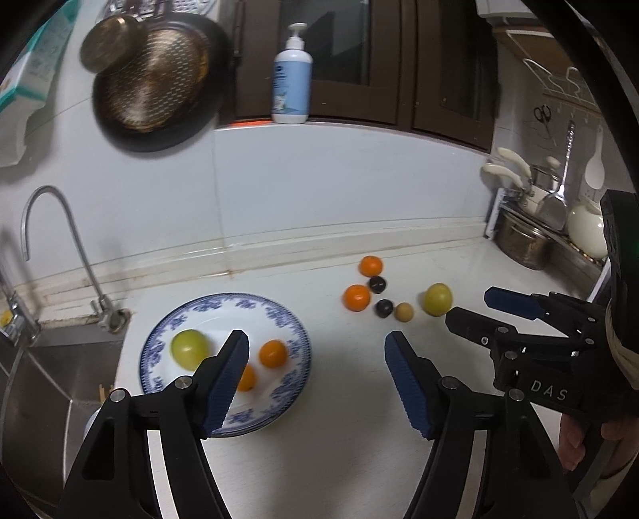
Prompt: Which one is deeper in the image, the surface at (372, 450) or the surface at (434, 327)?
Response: surface at (434, 327)

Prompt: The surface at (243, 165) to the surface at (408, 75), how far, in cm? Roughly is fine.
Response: 41

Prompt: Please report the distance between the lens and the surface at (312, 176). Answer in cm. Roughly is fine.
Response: 40

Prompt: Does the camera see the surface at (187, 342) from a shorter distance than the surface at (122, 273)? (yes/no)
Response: Yes

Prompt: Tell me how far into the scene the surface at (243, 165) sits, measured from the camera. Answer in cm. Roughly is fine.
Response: 35

